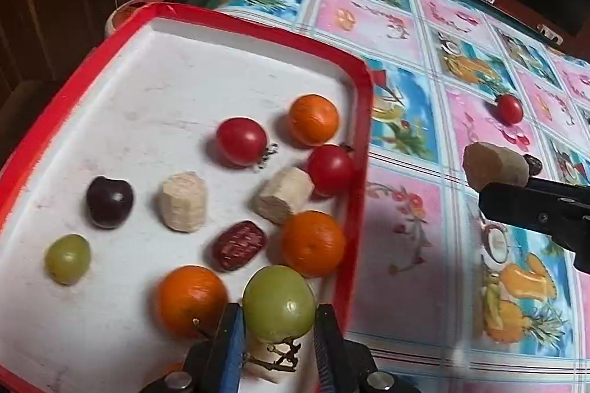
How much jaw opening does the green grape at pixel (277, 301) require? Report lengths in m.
Just about 0.025 m.

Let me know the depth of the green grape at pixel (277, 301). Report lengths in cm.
About 11.5 cm from the camera.

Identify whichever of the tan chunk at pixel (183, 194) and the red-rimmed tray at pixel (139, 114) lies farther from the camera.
The red-rimmed tray is the more distant one.

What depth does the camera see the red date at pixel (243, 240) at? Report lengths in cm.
It's 18.3 cm away.

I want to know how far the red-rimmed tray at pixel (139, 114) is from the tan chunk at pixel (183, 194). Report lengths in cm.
Estimated: 9.1 cm.

